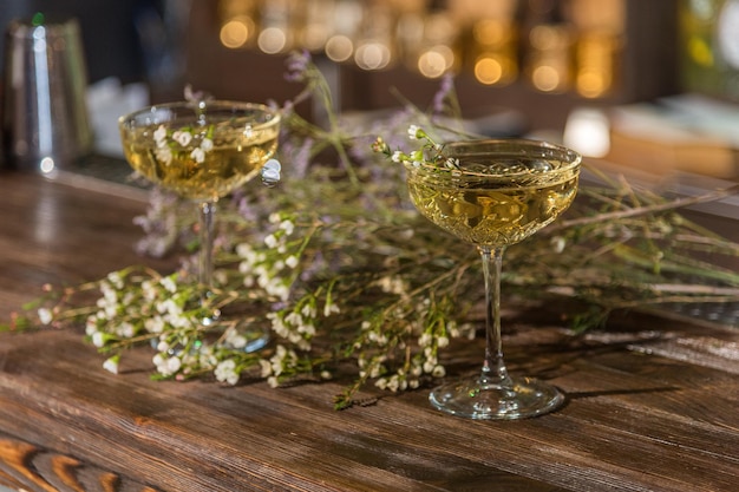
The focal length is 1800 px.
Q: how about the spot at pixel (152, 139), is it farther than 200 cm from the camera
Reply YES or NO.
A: NO.
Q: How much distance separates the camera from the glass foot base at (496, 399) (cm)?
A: 99.6 cm.
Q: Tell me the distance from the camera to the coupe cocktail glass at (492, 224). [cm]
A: 94.6 cm.
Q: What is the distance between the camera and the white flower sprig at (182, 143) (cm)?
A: 104.8 cm.
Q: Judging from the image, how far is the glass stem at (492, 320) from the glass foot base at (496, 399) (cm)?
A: 4.4 cm.
